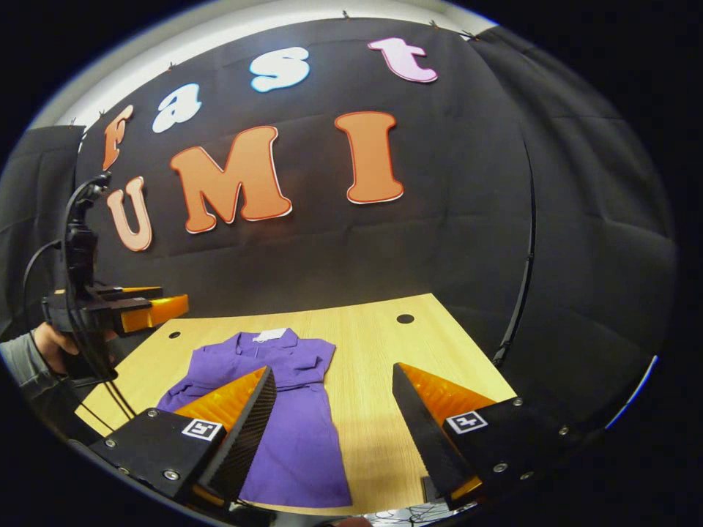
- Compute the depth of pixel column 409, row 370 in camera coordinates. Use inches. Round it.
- Approximately 5 inches.
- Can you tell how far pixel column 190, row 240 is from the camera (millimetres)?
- Approximately 622 millimetres.
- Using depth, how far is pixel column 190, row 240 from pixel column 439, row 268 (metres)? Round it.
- Approximately 0.82 metres.
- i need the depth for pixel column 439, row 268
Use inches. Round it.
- Approximately 29 inches.
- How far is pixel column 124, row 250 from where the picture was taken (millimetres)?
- Approximately 595 millimetres.
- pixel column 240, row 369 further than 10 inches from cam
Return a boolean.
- True
